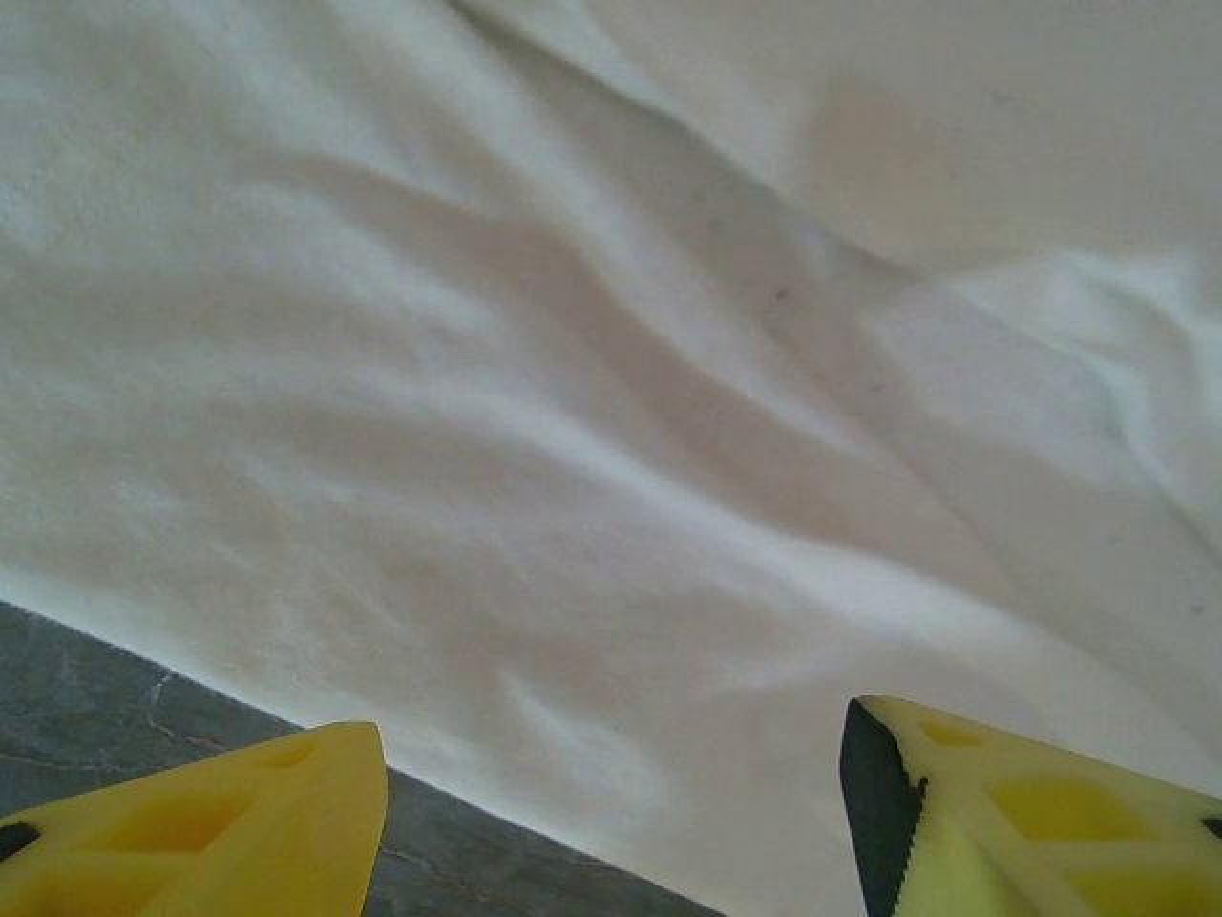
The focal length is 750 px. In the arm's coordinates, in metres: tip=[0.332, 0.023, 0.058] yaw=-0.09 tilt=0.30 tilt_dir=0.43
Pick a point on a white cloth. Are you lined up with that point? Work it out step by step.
White cloth: at (482, 392)
Spot straight below the gripper: (544, 575)
Gap right in the picture ≈ -0.009 m
Gap up in the picture ≈ 0.034 m
Picture right, in the arm's axes = (cos(yaw), sin(yaw)) = (cos(-0.09), sin(-0.09)) = (0.996, -0.090)
Picture up, in the arm's axes = (-sin(yaw), cos(yaw)) = (0.090, 0.996)
Move = gap right × picture right + gap up × picture up = -0.009 × (0.996, -0.090) + 0.034 × (0.090, 0.996) = (-0.006, 0.035) m
New position = tip + move = (0.332, 0.023) + (-0.006, 0.035) = (0.326, 0.058) m
Distance to move = √((-0.006)² + 0.035²) = 0.036 m
Lined up (within 0.02 m)? 0.036 ≥ 0.02, so no
